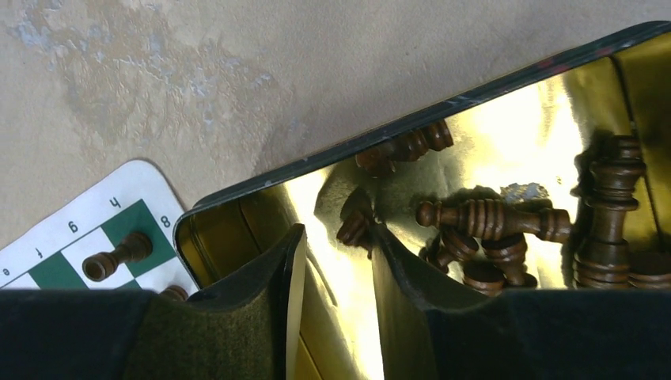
- sensor-to-point at (365, 158) distance (cm): 14.1
- depth reading for the point at (183, 121) (cm): 17.1
- camera range to the point at (323, 154) (cm): 11.2
- the point at (396, 60) range from camera (cm): 14.3
